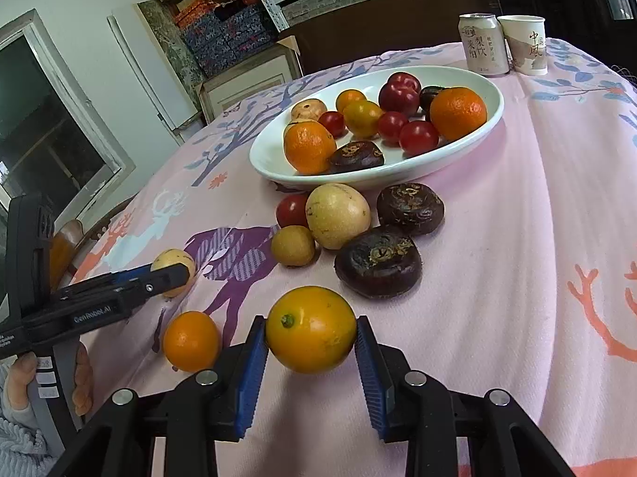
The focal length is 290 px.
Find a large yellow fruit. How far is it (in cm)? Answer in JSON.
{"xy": [338, 215], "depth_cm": 16.4}
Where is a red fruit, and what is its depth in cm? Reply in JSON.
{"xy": [293, 210], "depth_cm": 19.7}
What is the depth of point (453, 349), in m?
0.115
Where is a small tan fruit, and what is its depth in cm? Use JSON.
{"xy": [293, 246], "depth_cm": 18.2}
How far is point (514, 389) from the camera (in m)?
0.088
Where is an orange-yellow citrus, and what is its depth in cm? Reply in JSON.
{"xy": [310, 328], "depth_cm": 10.4}
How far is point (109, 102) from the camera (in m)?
0.996
